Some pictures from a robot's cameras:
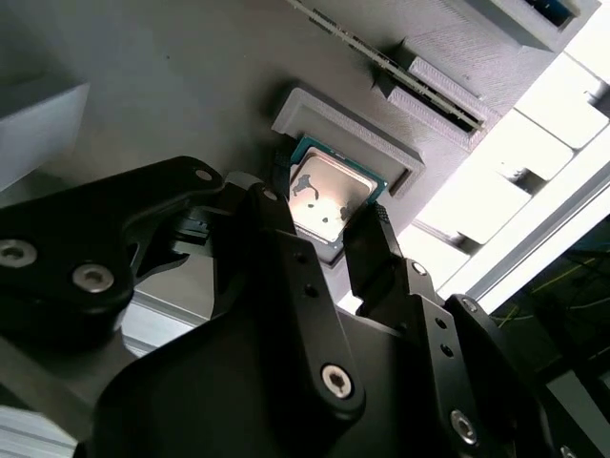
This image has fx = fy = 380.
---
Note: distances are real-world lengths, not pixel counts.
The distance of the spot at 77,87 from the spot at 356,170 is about 11 centimetres.
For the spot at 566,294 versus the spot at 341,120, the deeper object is the spot at 566,294.
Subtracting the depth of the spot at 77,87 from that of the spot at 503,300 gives 6 centimetres.
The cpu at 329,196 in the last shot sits 15 centimetres from the camera.
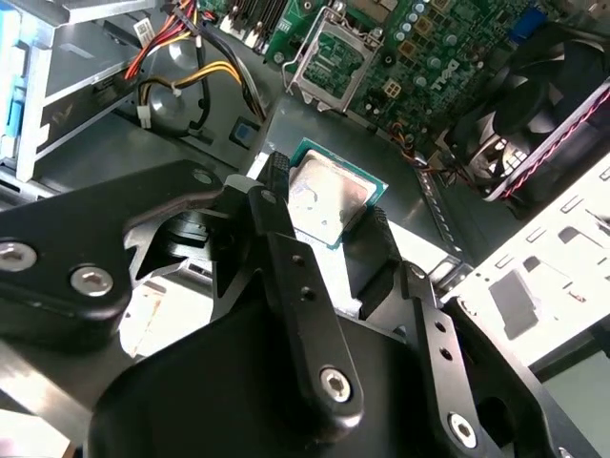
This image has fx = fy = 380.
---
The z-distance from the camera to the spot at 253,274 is 9 centimetres.
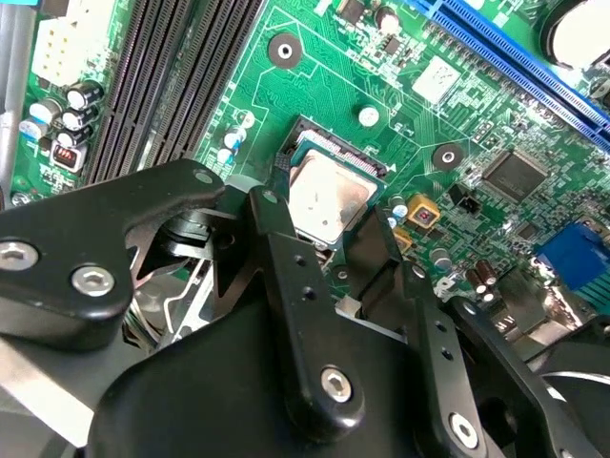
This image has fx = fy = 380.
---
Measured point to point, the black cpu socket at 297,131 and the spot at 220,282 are 7 centimetres apart.
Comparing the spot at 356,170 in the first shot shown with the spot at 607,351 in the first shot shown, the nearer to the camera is the spot at 356,170 in the first shot shown.
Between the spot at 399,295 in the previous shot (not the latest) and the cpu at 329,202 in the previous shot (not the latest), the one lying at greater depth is the cpu at 329,202 in the previous shot (not the latest).
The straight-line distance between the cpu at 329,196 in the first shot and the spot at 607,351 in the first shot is 171 centimetres.
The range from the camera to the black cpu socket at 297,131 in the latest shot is 15 centimetres.
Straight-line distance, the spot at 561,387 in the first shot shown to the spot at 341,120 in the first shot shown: 179 centimetres.
